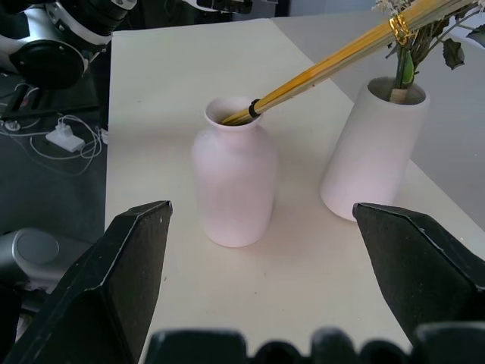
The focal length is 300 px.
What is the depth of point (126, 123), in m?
0.453
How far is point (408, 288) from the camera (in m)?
0.074
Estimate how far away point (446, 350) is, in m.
0.047
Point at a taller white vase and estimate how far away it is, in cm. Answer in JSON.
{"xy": [366, 168], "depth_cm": 28.5}
